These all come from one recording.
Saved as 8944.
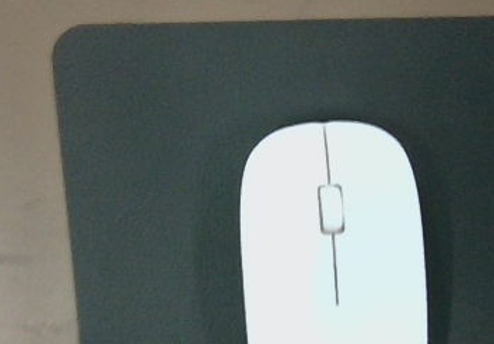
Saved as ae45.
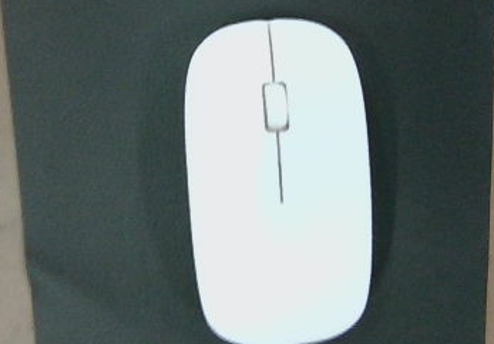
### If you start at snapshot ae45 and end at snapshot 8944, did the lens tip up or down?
up

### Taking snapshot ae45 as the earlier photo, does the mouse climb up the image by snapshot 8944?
no

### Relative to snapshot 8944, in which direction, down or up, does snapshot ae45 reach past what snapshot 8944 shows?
down

